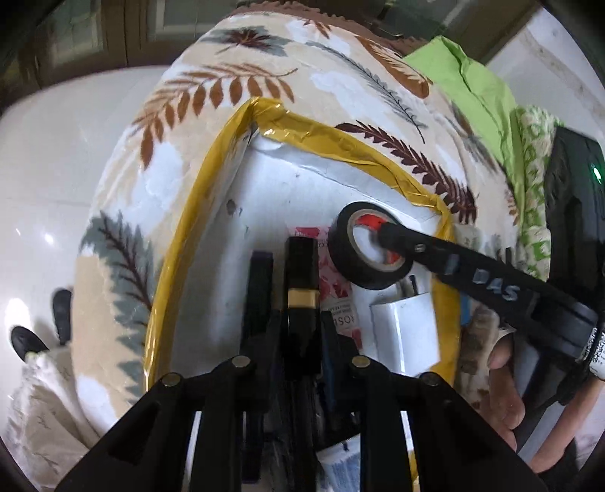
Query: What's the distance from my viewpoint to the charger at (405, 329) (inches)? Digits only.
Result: 5
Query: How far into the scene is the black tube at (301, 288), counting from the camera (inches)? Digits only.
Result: 5
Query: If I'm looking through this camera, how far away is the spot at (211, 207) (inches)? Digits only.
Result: 4
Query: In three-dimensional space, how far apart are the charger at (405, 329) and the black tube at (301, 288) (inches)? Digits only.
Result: 3
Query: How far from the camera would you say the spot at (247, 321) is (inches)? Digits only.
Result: 4
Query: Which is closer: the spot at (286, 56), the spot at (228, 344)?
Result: spot at (228, 344)
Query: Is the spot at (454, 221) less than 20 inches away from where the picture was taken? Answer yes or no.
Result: Yes.
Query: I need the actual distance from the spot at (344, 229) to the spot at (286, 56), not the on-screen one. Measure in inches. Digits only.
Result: 10
